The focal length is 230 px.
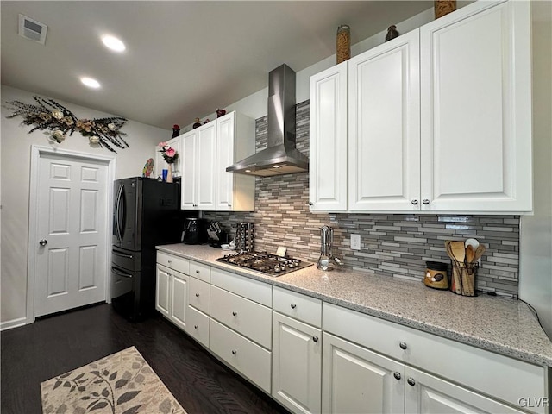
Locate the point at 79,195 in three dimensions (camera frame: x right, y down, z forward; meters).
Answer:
(-2.63, -0.16, 3.08)

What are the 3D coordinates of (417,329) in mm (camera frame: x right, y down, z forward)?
(610, 525, 987)

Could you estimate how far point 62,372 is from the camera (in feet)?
6.27

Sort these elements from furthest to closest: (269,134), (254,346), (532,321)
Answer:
(269,134) > (254,346) > (532,321)

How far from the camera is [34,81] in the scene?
7.91 ft

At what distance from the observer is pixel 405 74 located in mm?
1287

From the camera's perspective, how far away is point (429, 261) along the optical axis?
143cm

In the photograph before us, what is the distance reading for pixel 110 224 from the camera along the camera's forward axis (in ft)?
10.8

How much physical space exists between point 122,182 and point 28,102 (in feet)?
4.15

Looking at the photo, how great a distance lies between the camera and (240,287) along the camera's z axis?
5.79ft

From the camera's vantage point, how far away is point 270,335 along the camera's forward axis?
5.07ft

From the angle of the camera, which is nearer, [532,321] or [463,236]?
[532,321]

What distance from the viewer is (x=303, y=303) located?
4.53 ft

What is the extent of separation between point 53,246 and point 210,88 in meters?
2.76

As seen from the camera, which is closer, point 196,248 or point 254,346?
point 254,346

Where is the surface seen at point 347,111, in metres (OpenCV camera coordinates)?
(0.47, -0.63, 1.52)

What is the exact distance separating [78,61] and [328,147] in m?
2.37

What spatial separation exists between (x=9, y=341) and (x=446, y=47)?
4328 mm

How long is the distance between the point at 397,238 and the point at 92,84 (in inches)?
130

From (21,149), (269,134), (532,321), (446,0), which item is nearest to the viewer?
(532,321)

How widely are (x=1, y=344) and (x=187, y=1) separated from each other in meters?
3.52

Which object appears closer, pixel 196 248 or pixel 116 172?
pixel 196 248

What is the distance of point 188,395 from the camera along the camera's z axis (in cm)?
169
